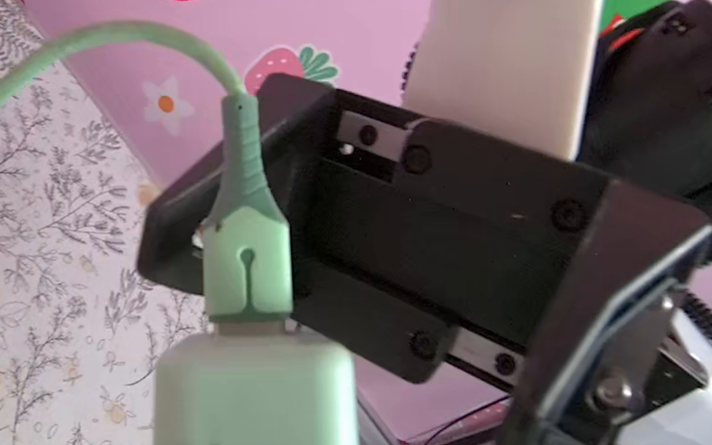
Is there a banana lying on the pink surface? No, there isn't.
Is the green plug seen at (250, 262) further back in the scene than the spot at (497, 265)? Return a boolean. false
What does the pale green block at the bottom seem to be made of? It seems to be made of plastic.
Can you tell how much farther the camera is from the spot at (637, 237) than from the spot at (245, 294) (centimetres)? Around 5.2 cm deeper.
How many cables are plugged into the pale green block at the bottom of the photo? One
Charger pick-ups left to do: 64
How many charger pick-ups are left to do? 64 pick-ups
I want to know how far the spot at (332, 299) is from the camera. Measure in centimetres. Looks like 18.3 cm.
